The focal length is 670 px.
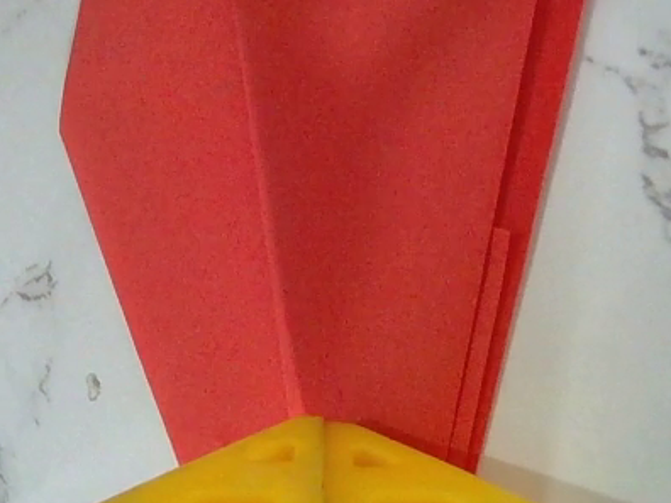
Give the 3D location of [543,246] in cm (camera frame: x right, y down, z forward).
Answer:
(2.5, -0.1, 8.2)

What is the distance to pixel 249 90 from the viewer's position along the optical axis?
101 mm

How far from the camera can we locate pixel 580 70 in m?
0.079

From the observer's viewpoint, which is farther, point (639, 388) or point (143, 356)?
point (143, 356)

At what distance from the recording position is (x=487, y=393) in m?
0.086

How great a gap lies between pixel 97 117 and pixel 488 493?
0.096 meters

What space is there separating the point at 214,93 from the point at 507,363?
0.200 ft

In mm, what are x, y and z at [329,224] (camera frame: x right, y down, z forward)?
(-1, -4, 93)

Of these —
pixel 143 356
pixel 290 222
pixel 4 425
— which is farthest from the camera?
pixel 4 425

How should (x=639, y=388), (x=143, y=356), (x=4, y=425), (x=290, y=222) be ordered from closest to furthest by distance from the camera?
1. (x=639, y=388)
2. (x=290, y=222)
3. (x=143, y=356)
4. (x=4, y=425)

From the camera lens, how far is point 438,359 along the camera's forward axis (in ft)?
0.285

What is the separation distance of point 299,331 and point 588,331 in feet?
0.128

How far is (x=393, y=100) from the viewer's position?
0.087 m

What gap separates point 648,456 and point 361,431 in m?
0.034

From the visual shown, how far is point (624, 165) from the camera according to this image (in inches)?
3.01

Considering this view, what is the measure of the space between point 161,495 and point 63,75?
94 millimetres

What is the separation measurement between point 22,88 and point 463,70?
0.102m

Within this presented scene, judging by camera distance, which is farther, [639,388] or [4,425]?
[4,425]

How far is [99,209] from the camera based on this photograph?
4.94 inches

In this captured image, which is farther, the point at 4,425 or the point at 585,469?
the point at 4,425

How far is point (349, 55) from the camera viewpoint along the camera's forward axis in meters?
0.090

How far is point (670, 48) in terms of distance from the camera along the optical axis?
2.89 inches

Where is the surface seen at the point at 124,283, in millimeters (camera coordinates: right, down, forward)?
(-39, 6, 122)
